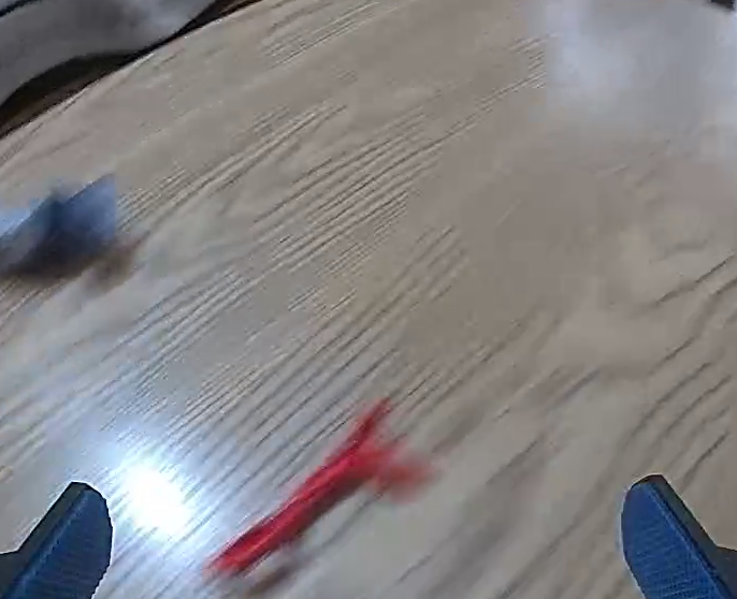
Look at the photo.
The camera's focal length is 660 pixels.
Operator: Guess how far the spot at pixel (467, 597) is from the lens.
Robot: 19.2 cm.
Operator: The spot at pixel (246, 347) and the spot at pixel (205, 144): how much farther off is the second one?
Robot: 10.5 cm.
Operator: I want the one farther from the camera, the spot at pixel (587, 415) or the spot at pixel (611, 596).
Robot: The spot at pixel (587, 415).
